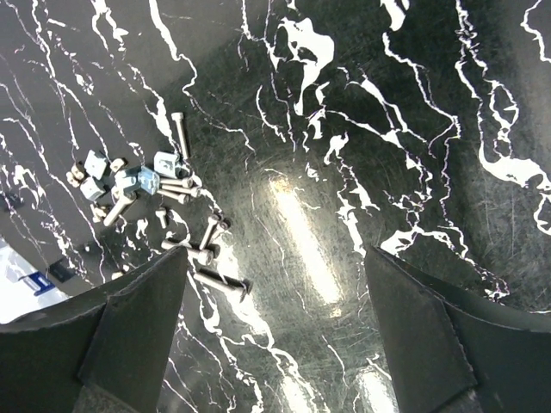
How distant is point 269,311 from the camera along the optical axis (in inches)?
11.18

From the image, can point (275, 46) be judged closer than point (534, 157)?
No

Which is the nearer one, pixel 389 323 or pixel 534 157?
pixel 389 323

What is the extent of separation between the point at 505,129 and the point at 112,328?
21.1 cm

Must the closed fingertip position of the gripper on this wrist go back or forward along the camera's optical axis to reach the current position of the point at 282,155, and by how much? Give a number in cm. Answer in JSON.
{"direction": "forward", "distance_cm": 8.7}

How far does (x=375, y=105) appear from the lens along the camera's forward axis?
0.21 meters

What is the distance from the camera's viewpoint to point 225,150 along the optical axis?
9.87 inches

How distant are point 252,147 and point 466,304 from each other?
0.610 feet

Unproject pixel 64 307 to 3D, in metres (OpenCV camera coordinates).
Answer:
(-0.053, 0.024, 0.083)

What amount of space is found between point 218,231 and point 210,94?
0.344ft

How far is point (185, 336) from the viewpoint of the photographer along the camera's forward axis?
330 mm

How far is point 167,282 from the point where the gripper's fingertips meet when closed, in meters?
0.05

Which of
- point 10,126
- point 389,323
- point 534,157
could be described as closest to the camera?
point 389,323

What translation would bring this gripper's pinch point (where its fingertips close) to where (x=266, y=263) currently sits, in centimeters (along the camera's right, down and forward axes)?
(-0.8, 2.3, 12.1)

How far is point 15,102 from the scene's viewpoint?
1.014ft

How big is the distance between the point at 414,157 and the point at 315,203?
72 millimetres

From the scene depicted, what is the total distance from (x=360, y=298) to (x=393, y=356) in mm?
139

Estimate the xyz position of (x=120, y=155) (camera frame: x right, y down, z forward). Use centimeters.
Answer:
(-13.5, -4.7, 28.6)

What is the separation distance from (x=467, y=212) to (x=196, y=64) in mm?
206

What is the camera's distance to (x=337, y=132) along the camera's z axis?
21.9 cm

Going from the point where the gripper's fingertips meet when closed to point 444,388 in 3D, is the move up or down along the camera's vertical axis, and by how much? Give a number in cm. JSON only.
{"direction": "down", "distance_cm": 2.3}

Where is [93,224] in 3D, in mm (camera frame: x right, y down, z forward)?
(-179, 14, 324)

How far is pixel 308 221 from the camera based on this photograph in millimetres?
246

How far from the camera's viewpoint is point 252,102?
23.2cm

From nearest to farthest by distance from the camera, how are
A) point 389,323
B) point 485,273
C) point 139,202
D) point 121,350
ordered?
point 121,350
point 389,323
point 485,273
point 139,202

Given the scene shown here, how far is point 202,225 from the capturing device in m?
0.28
